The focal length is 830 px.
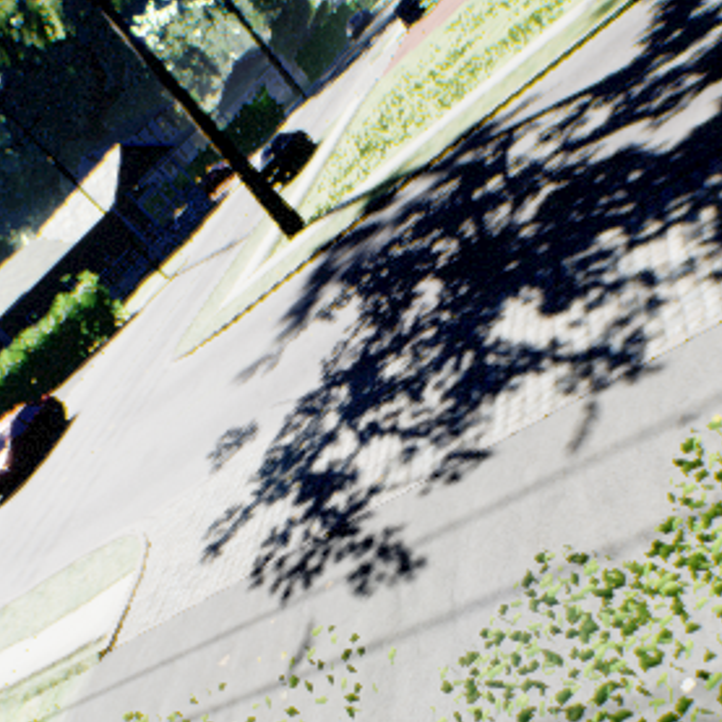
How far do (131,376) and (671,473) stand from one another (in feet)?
82.1

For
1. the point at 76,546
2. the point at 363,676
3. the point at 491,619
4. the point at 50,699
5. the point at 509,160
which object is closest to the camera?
the point at 491,619

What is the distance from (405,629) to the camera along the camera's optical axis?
6526 mm

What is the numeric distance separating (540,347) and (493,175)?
7.15 meters

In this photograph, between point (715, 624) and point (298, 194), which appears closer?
point (715, 624)

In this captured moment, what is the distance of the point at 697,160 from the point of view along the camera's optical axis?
9704 millimetres

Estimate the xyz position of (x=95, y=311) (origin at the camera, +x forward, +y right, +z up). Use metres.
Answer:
(44.26, -13.62, 2.15)

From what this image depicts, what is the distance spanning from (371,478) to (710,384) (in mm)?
3933

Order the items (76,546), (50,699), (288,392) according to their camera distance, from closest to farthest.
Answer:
(50,699), (288,392), (76,546)

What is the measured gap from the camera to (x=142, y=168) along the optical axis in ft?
202

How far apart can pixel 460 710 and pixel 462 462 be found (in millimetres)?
3074

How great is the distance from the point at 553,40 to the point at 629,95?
23.1 feet

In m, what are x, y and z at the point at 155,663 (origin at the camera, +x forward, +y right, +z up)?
(9.43, -2.47, -3.61)

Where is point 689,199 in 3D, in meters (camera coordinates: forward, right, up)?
(9.03, 3.34, 1.54)

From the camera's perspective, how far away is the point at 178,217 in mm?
61821

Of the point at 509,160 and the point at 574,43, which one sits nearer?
the point at 509,160

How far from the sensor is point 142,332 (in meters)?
36.1

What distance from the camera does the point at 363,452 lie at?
982 centimetres

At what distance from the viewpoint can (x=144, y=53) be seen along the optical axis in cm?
2406

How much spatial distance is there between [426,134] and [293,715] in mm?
17919

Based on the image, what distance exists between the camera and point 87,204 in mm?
59715

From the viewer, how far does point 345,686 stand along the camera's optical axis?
6.45 m

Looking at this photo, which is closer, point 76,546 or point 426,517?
point 426,517
